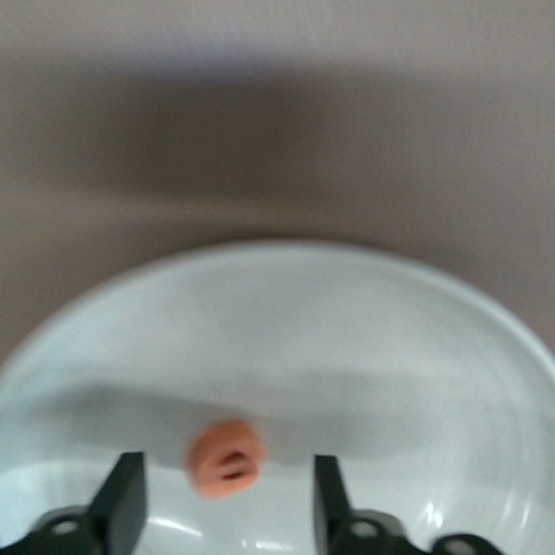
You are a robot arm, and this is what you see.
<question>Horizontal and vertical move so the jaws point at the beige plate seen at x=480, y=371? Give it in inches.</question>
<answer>right 3.1 and up 1.3</answer>
